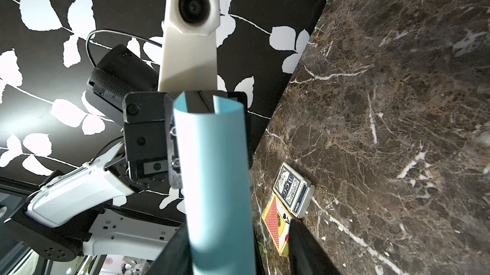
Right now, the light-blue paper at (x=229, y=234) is 2.9 cm from the gripper tips.
